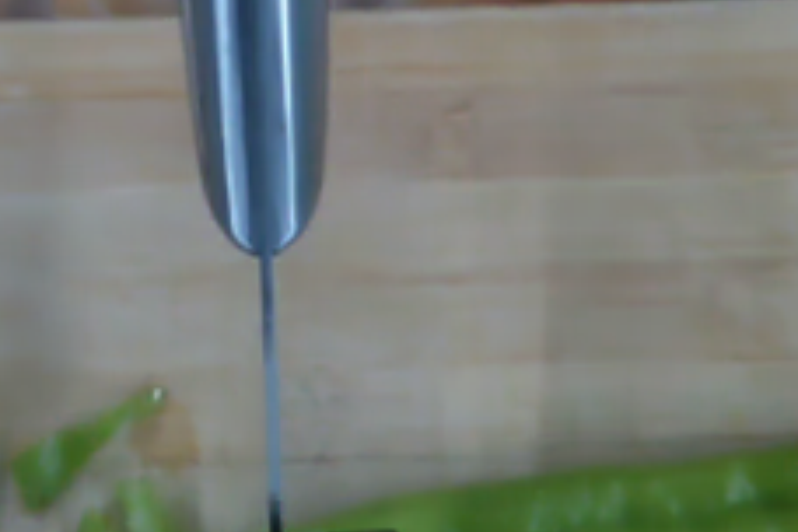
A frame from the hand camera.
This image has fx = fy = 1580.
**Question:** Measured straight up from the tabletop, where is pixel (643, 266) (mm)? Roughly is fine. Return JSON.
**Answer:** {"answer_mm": 17}

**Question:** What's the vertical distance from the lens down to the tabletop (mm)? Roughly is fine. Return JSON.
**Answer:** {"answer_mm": 369}

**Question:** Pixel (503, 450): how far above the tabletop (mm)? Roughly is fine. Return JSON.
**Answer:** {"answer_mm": 18}

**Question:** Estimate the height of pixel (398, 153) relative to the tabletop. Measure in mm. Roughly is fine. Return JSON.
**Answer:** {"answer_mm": 17}

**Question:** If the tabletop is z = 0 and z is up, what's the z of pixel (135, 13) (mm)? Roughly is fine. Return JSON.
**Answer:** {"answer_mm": 0}

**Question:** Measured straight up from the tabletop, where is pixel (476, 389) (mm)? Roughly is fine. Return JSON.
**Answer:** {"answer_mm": 17}

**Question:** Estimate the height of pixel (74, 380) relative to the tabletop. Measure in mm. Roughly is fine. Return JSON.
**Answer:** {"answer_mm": 17}

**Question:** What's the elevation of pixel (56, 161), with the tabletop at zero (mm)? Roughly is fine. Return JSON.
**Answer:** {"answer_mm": 16}

